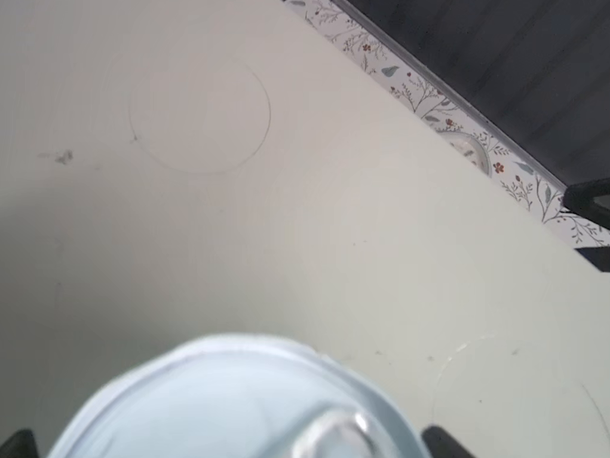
(1) Depth to pixel (417, 63), please.
Solution: 767 millimeters
(2) Is pixel (129, 390) farther from the camera than pixel (208, 195), or is it the other way around?
Solution: pixel (208, 195)
(3) Depth-wise, how much farther is pixel (546, 168) than pixel (87, 27)?
Solution: 574 millimeters
(4) Estimate the camera's range to pixel (123, 276).
Solution: 133 millimeters
